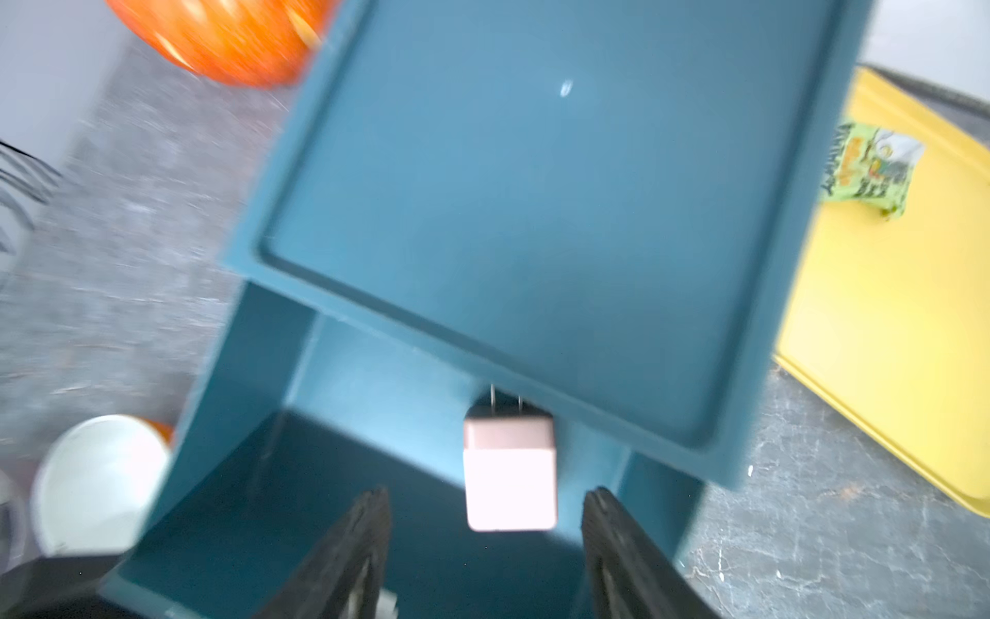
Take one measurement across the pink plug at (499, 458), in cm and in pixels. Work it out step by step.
Actual size ≈ 4.0 cm
Opposite edges: (463, 459), (556, 457)
Size in the image = √((556 - 463)² + (459 - 457)²) = 93 px
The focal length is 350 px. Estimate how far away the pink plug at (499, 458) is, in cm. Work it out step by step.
Distance from the camera = focal length · actual size / size in the image = 350 · 4.0 / 93 = 15.1 cm
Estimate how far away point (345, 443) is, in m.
0.18
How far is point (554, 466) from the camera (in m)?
0.15
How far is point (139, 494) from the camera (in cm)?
32.0
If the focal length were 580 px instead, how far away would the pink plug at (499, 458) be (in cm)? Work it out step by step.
Distance from the camera = focal length · actual size / size in the image = 580 · 4.0 / 93 = 24.9 cm
